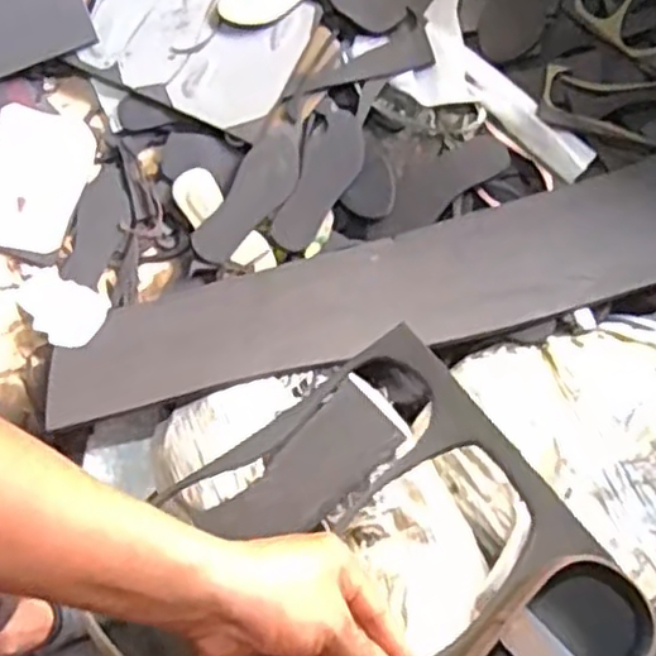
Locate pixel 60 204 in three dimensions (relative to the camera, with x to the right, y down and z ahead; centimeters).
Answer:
(-43.5, -20.1, 131.1)

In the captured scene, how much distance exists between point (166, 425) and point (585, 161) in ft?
2.342

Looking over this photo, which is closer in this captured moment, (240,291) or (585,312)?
(585,312)

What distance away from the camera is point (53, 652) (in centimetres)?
118.0

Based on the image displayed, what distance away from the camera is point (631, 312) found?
1133 millimetres

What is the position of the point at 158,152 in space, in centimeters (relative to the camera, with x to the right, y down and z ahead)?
(-27.8, -28.8, 132.5)

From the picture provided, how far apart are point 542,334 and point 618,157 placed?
0.299 m

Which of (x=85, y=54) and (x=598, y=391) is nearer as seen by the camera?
(x=598, y=391)

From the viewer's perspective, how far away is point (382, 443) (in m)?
1.079

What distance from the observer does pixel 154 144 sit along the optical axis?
132.9cm

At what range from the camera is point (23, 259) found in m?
1.292

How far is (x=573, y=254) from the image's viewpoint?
1.162 m

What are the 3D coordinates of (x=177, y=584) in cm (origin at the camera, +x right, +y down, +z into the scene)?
(-7.5, 12.6, 41.7)

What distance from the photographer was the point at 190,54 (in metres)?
1.316

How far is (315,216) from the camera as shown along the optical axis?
128.1 centimetres

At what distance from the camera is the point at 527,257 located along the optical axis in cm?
117.9

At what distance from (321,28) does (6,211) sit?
59.0 cm

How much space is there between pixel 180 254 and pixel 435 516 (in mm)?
577

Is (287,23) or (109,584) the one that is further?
(287,23)

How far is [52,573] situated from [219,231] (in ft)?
3.086

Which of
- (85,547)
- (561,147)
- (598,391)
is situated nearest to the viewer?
(85,547)

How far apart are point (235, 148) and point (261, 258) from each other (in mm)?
183

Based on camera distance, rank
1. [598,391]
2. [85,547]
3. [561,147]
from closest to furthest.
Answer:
[85,547], [598,391], [561,147]
